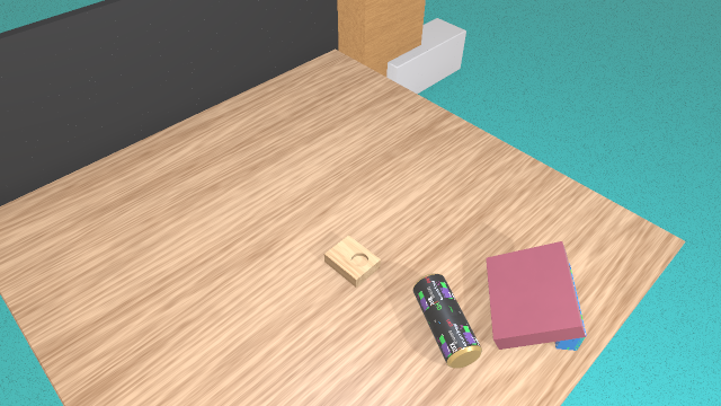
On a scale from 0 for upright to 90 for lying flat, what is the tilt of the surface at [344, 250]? About 90 deg.
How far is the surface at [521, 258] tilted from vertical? About 62 deg.
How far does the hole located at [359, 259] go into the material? About 0.7 centimeters.
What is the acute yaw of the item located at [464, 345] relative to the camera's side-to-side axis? About 72 deg.
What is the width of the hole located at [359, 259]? About 2.8 centimeters.
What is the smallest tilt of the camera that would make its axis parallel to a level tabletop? About 46 deg.
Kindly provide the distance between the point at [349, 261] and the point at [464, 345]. About 23.1 centimeters.
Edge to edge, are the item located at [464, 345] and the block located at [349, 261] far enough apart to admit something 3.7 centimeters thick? Yes.
